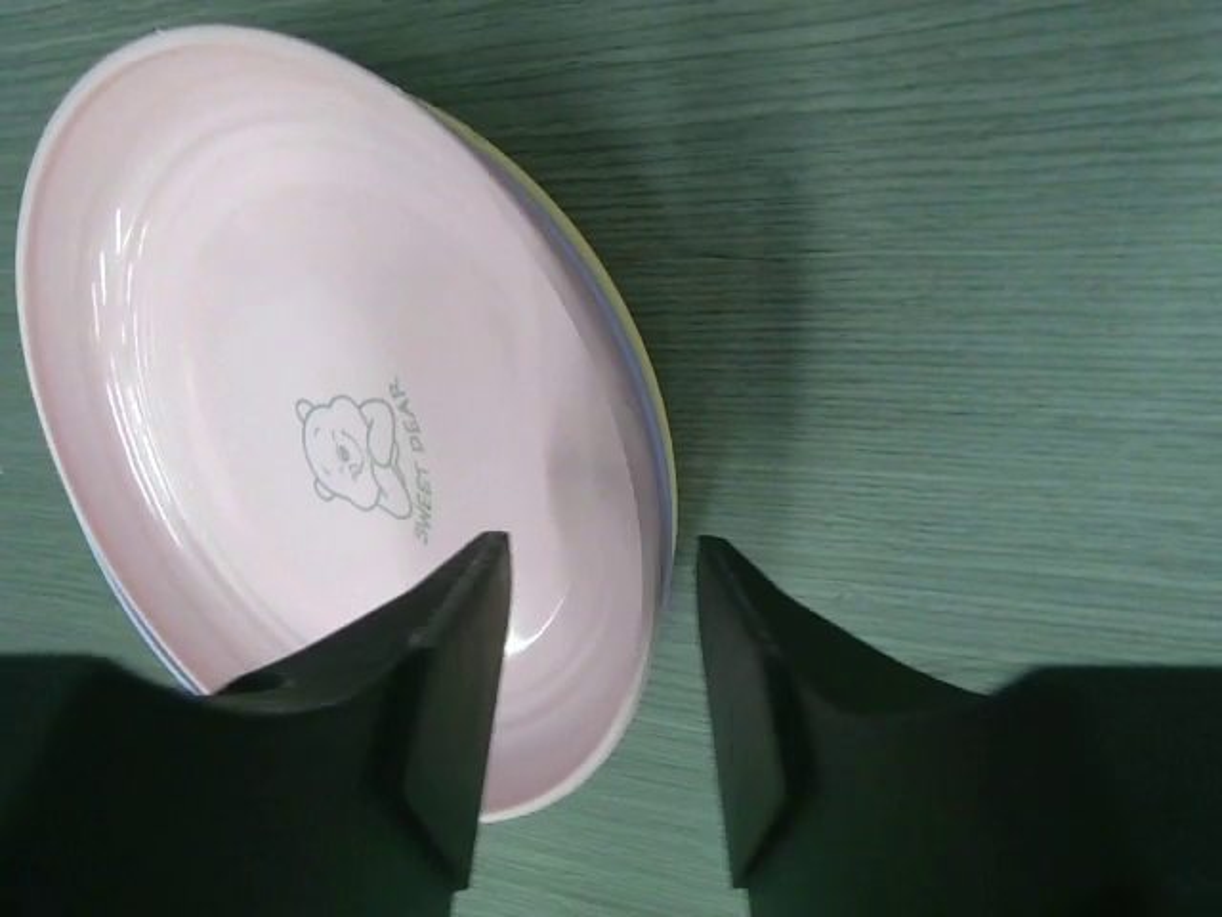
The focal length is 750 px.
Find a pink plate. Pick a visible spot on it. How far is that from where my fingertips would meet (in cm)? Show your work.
Where the fingertips would meet: at (599, 548), depth ≈ 14.9 cm
Pink plate: at (316, 367), depth ≈ 20.2 cm
Forward = object depth - fingertip depth = 20.2 - 14.9 = 5.3 cm
Right of the fingertips ≈ -7.8 cm
Down from the fingertips ≈ -4.2 cm
Straight-line distance = √(forward² + right² + down²) = √(5.3² + (-7.8)² + (-4.2)²) = 10.3 cm
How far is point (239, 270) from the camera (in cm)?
19.4
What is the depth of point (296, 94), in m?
0.156
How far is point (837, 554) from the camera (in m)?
0.192
